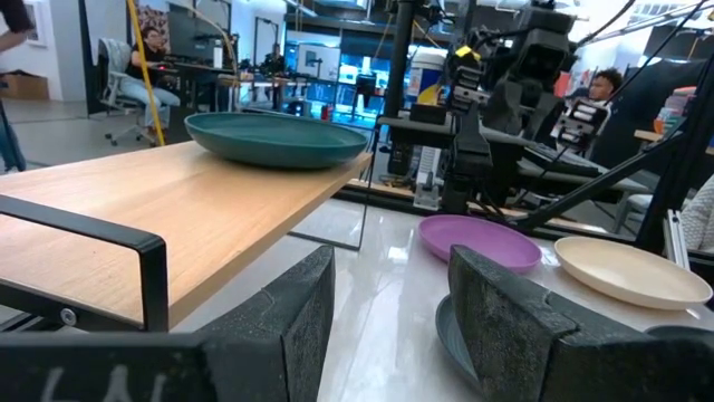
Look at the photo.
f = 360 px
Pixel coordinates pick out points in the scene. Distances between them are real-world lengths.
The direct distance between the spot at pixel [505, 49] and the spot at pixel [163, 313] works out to 542 millimeters.
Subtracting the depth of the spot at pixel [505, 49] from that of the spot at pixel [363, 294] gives -74 millimeters.
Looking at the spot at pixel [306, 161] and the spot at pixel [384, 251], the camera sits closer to the spot at pixel [306, 161].
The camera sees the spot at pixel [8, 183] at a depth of 244 millimeters.
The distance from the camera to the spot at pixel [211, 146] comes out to 346 millimeters.
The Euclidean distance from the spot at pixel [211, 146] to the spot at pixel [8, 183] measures 147 millimeters.
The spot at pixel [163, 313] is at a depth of 140 millimeters.
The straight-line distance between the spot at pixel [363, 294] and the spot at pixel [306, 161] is 189 millimeters.
